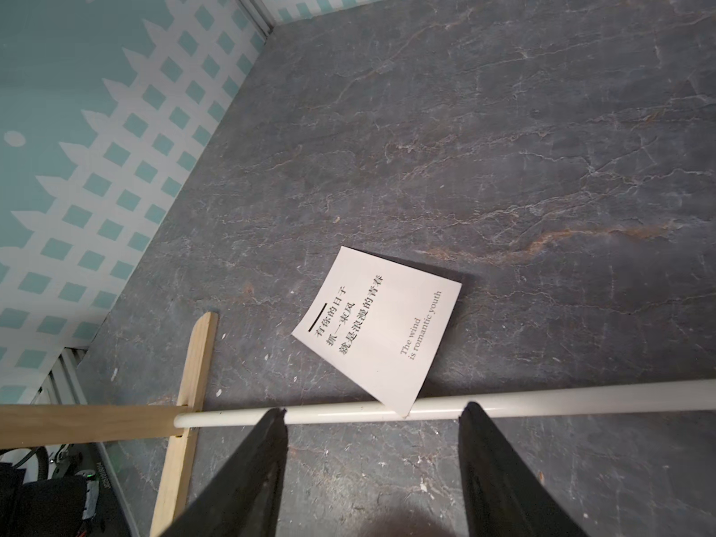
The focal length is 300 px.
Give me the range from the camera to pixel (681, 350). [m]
In camera coordinates, pixel (681, 350) has a depth of 0.170 m.
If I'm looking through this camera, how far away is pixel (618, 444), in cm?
The estimated depth of pixel (618, 444) from the camera is 17.1 cm.
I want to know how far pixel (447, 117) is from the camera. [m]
From the viewpoint of this photo, pixel (447, 117) is 0.314 m away.
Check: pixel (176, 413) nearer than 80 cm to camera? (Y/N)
Y
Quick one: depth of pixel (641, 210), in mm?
The estimated depth of pixel (641, 210) from the camera is 202 mm.
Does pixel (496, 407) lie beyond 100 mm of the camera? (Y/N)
Y
